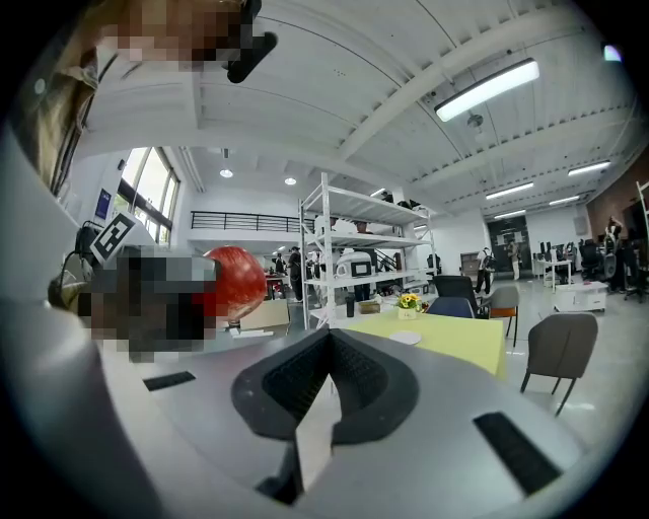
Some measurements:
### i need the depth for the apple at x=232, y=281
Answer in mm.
Estimated at 121 mm.

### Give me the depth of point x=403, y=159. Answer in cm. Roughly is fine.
Around 225 cm.

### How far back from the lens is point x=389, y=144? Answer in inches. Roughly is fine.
Approximately 75 in.

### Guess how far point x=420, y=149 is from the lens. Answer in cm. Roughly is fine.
I'd say 195 cm.

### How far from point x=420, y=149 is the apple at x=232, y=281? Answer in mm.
approx 2959 mm

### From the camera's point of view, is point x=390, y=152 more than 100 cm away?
Yes.

